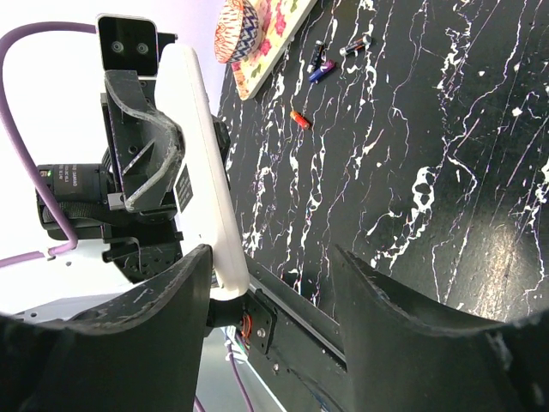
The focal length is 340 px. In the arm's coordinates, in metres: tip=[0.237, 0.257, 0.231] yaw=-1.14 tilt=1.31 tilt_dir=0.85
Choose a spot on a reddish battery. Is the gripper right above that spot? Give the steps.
Reddish battery: at (294, 115)
Going straight down, the gripper lands at: (502, 262)
Offset right in the image: about -0.239 m
Offset up in the image: about 0.227 m
Image right, in the arm's axes = (cos(yaw), sin(yaw)) = (cos(-1.14), sin(-1.14)) = (0.418, -0.909)
Image up, in the arm's axes = (-sin(yaw), cos(yaw)) = (0.909, 0.418)
Move = offset right * image right + offset up * image up = -0.239 * (0.418, -0.909) + 0.227 * (0.909, 0.418) = (0.106, 0.312) m
Target = tip + move = (0.237, 0.257) + (0.106, 0.312) = (0.343, 0.569) m
Length of the move = sqrt(0.106^2 + 0.312^2) = 0.330 m
Lined up (within 0.02 m)? 0.330 >= 0.02, so no
